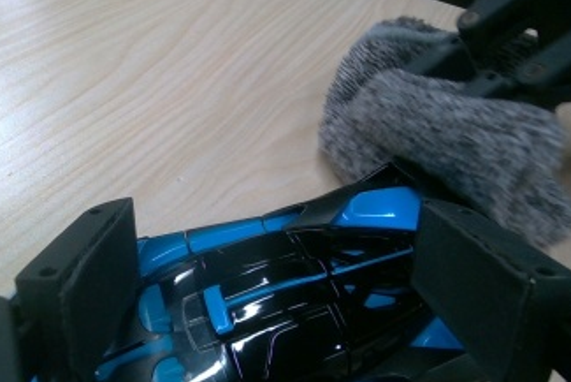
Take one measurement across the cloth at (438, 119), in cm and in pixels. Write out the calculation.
True span ≈ 9.4 cm
Opposite edges: (331, 85), (560, 159)
Span in pixels = √((560 − 331)² + (159 − 85)²) = 241 px
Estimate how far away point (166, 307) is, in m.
0.089
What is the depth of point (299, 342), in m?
0.085
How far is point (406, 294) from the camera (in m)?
0.093
